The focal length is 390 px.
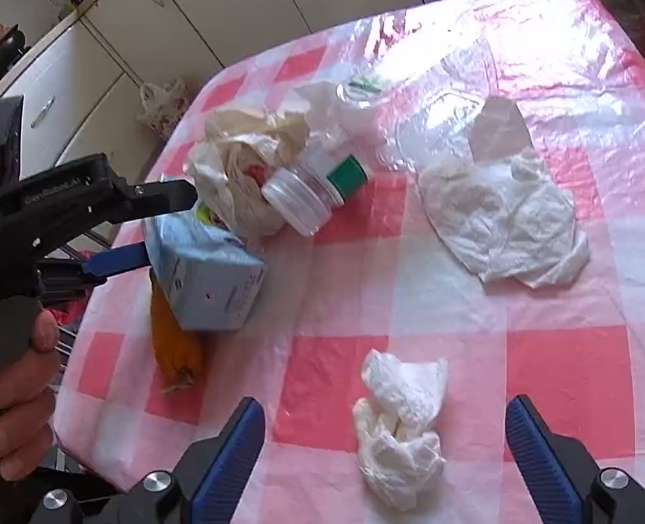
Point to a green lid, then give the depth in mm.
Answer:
(348, 178), 203 mm

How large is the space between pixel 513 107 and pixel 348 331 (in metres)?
0.157

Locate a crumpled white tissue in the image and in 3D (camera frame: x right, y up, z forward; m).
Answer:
(401, 437), at (0.028, -0.066, 0.133)

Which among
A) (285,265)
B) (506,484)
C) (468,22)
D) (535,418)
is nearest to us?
(535,418)

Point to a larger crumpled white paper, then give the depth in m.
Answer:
(505, 223), 0.167 m

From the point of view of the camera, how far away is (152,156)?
4.681ft

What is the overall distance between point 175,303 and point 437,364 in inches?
5.29

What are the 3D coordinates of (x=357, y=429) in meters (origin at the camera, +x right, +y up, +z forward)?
(0.013, -0.069, 0.150)

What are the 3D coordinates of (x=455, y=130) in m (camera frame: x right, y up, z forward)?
(0.082, 0.086, 0.228)

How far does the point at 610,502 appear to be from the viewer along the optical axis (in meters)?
0.051

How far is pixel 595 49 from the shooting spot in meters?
0.213

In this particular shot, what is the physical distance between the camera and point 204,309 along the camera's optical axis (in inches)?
7.96

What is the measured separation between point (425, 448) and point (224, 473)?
0.076 meters

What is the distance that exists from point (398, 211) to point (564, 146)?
10.6 cm

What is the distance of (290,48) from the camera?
0.431m

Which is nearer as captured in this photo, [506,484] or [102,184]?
[506,484]

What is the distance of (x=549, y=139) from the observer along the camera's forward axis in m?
0.191

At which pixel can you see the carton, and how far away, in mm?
(203, 277), 193 mm

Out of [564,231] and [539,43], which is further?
[539,43]

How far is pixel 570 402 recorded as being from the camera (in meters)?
0.119

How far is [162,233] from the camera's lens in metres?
0.205
